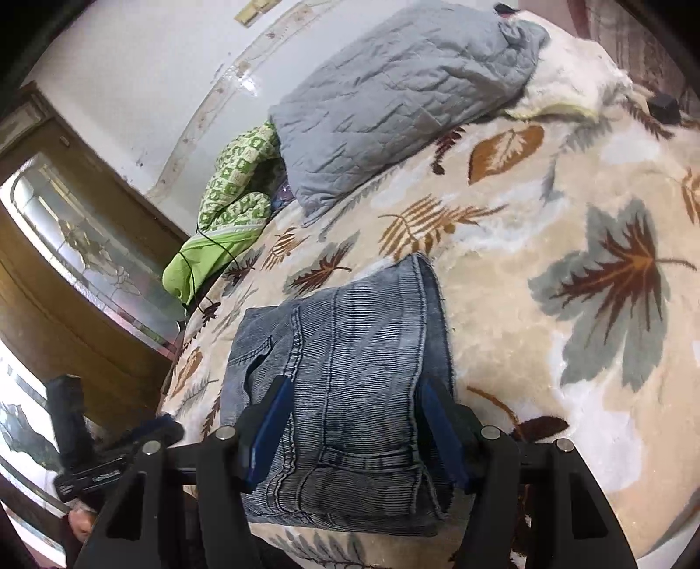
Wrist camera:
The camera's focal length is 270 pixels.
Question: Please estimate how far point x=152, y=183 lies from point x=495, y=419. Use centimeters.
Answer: That's roughly 161.6 cm.

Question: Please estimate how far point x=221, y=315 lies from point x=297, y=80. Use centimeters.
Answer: That's roughly 82.0 cm.

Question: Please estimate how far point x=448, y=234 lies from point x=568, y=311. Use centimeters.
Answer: That's roughly 13.0 cm.

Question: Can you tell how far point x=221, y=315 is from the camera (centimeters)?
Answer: The camera is 61.0 cm from point x=221, y=315.

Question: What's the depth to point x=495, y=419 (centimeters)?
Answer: Somewhere near 13.0 cm.

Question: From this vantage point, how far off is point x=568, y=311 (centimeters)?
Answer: Close to 13.2 cm.

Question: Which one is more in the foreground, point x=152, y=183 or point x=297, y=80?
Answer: Closer: point x=297, y=80

